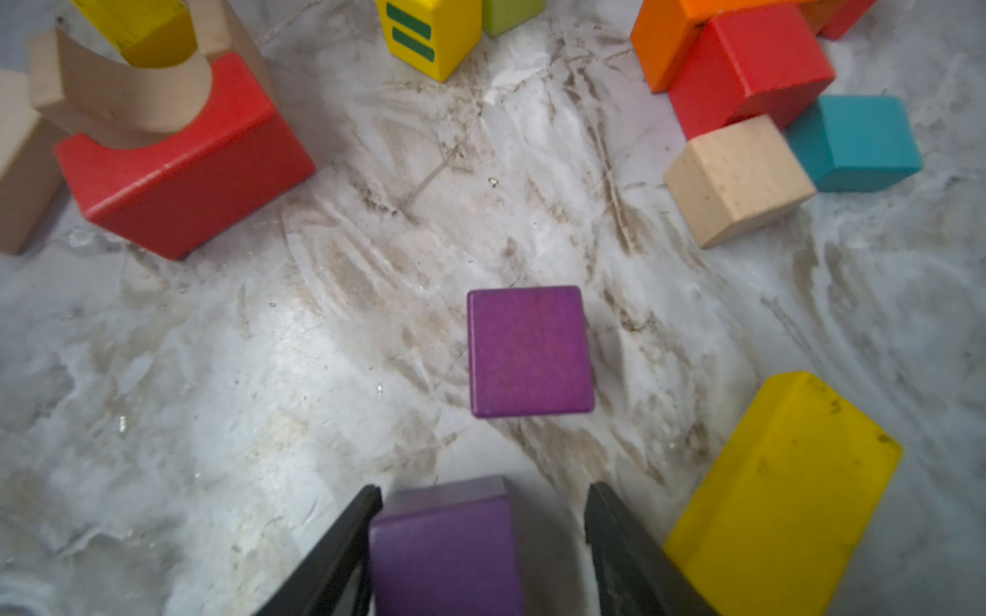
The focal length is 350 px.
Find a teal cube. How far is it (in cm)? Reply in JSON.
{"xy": [858, 141], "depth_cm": 11.6}
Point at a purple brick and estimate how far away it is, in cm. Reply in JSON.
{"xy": [448, 555], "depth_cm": 7.2}
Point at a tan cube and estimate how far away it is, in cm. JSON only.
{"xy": [742, 176], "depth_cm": 10.6}
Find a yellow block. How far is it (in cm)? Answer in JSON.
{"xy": [784, 491], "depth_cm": 8.8}
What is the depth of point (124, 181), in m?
0.094
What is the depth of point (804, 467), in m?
0.089
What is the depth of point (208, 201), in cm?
10.9
